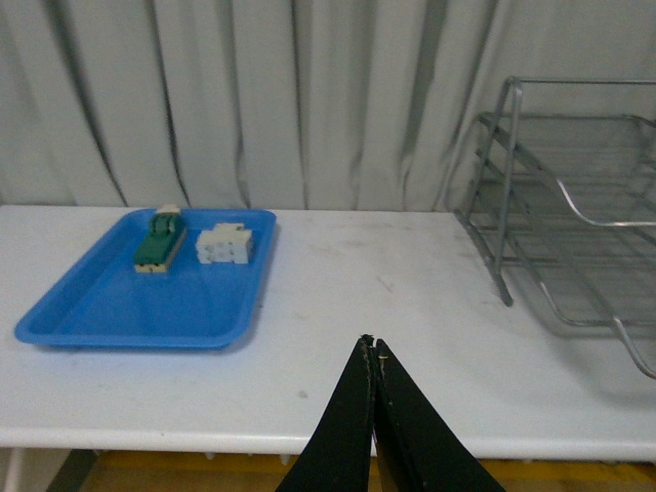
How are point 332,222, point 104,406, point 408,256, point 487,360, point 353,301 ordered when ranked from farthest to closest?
point 332,222 → point 408,256 → point 353,301 → point 487,360 → point 104,406

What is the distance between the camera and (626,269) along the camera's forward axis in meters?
0.605

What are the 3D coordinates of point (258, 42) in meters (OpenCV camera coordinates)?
(-0.093, -0.283, 0.550)

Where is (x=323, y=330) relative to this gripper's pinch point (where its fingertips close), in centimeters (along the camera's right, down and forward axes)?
(-1.4, 7.3, 39.0)

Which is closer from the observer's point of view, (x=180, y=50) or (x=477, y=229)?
(x=180, y=50)

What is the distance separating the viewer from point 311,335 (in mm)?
485

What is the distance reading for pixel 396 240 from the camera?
67.1 centimetres

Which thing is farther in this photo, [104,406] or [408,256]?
[408,256]

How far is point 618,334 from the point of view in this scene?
34.5cm

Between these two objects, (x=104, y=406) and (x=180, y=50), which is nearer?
(x=104, y=406)

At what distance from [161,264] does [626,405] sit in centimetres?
58.1

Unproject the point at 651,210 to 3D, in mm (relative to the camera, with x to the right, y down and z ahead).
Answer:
(482, -62, 603)

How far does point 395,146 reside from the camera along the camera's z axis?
0.646 meters

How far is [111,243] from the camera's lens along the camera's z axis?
0.618 m

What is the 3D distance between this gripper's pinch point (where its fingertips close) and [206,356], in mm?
391

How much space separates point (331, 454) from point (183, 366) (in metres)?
0.418

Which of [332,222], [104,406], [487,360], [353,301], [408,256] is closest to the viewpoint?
[104,406]

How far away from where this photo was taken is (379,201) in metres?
0.710

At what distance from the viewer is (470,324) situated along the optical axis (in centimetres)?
50.4

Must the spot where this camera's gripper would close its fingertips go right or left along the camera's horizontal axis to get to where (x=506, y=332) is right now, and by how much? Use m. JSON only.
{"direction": "right", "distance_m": 0.208}

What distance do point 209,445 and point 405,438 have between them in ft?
1.157

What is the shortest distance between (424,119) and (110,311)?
1.728 ft

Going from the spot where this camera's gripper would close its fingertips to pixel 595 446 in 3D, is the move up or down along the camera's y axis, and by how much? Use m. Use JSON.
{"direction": "down", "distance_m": 0.156}

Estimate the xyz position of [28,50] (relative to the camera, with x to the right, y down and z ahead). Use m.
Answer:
(-0.426, -0.286, 0.577)

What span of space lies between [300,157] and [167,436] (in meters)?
0.448

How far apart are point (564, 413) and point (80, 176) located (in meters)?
0.770

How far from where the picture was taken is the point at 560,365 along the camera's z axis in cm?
45.0
